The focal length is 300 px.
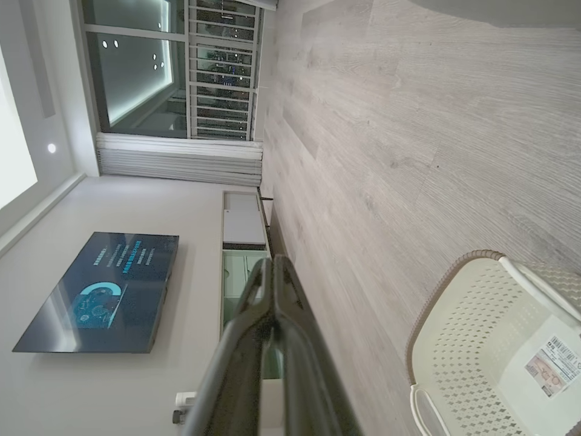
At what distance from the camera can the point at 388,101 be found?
3.198 feet

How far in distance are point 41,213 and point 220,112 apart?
2.49 m

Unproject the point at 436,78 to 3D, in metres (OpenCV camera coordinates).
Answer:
(0.353, -0.339, 0.753)

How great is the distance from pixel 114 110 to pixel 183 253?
299.3 cm

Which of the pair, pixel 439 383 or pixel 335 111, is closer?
pixel 439 383

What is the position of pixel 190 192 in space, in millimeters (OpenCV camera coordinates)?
(-1204, -297, 3574)

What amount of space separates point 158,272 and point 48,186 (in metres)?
2.20

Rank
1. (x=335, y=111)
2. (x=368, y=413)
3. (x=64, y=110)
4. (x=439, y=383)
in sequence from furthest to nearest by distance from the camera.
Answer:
1. (x=64, y=110)
2. (x=335, y=111)
3. (x=368, y=413)
4. (x=439, y=383)

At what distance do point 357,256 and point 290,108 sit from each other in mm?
1687

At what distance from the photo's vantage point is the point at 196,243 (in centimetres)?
266.8

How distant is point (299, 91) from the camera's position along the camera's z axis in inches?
85.74

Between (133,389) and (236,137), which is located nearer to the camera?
(133,389)

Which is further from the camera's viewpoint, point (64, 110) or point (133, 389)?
point (64, 110)

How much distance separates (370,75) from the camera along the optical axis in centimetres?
110.3

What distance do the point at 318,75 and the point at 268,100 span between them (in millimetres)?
2145

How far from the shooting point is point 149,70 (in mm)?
4062

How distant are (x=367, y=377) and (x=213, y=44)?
415.1 cm

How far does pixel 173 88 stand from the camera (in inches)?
164.47

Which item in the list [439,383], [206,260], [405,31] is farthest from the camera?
[206,260]

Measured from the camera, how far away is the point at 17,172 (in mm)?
2896

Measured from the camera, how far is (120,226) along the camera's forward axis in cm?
274.1

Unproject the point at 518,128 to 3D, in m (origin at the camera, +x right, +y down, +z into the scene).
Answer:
(0.391, -0.155, 0.537)

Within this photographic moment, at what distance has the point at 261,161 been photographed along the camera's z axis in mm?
3983
